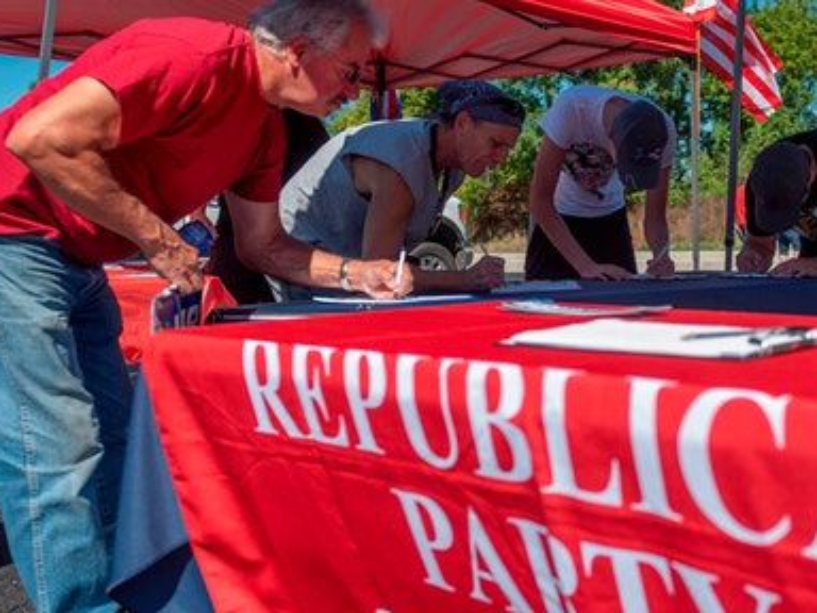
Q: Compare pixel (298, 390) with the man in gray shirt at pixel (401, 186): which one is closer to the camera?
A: Pixel (298, 390)
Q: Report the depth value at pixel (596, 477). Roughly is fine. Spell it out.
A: One hundred eighty-six centimetres
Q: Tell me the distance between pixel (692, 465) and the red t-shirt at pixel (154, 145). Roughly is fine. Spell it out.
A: One hundred thirty centimetres
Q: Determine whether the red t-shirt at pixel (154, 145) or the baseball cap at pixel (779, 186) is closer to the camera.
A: The red t-shirt
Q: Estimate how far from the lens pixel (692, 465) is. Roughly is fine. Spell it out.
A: One hundred seventy-eight centimetres
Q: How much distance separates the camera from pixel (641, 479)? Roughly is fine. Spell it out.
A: One hundred eighty-three centimetres
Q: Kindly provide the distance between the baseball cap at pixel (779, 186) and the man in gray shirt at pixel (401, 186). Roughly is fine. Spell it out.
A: One hundred one centimetres
